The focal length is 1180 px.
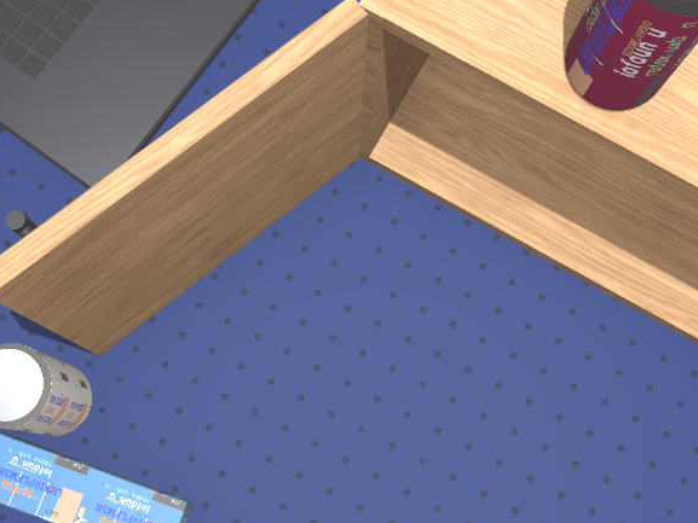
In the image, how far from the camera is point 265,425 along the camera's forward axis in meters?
0.861

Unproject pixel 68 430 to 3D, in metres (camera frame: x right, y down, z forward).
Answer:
(-0.200, 0.121, 0.842)

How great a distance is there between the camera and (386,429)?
861 mm

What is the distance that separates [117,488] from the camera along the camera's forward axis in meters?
0.815

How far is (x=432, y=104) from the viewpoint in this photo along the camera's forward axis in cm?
89.2

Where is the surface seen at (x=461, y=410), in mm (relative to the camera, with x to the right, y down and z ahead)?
(83, 109, 865)

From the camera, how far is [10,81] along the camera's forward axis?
89.5cm

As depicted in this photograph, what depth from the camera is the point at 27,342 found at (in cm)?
87.0

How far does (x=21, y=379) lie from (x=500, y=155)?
38.5 centimetres

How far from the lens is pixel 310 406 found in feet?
2.834

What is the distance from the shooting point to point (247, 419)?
0.862 metres

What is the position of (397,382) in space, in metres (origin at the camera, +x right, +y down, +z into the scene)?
(0.036, 0.089, 0.868)

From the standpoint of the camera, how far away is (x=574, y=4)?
0.620 m

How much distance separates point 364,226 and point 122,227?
0.282m
